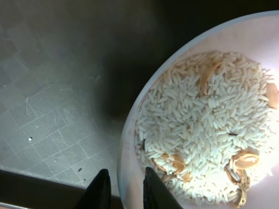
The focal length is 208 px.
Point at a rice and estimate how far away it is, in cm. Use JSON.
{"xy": [209, 124], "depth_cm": 11.4}
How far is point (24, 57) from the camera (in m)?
0.116
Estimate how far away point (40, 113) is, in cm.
12.3
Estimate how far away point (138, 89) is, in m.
0.124
